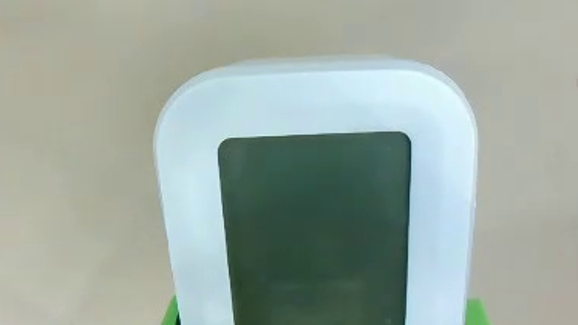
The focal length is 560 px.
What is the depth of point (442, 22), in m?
0.31
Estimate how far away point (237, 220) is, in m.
0.11
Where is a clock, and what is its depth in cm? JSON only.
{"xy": [314, 268], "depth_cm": 11.2}
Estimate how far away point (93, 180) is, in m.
0.31
